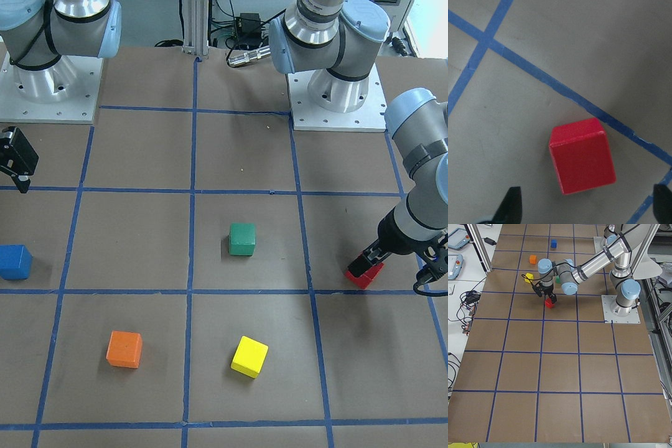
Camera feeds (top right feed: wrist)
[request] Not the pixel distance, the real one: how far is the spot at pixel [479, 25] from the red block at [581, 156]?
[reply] Approximately 154 mm.
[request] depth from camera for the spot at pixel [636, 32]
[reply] Roughly 205 mm.
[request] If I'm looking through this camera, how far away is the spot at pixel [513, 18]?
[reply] Approximately 205 mm.
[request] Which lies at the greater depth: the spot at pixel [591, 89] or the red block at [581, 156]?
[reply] The spot at pixel [591, 89], it's more distant.
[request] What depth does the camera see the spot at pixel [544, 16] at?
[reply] About 204 mm.
